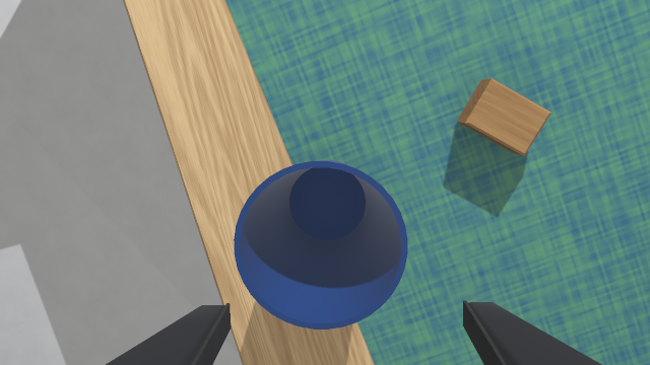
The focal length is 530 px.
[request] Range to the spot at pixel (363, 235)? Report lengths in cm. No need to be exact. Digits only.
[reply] 34
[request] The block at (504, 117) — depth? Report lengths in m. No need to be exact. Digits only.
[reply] 0.32
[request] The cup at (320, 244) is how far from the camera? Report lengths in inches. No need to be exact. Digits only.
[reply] 14
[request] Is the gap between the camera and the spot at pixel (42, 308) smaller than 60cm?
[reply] no
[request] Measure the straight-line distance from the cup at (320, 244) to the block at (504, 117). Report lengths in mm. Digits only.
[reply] 142
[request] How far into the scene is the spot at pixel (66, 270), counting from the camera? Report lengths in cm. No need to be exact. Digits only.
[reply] 114
